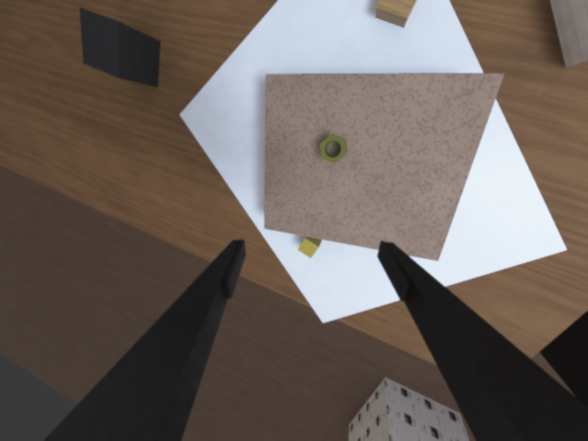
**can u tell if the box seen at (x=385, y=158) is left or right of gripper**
Right.

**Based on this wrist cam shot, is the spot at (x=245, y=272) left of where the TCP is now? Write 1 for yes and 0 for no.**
1

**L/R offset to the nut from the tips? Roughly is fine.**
Right: 0.02 meters.

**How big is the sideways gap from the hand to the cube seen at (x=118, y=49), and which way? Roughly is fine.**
Left: 0.23 meters.

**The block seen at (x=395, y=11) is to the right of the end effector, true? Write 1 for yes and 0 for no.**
1

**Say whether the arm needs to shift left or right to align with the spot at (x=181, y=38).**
Left.

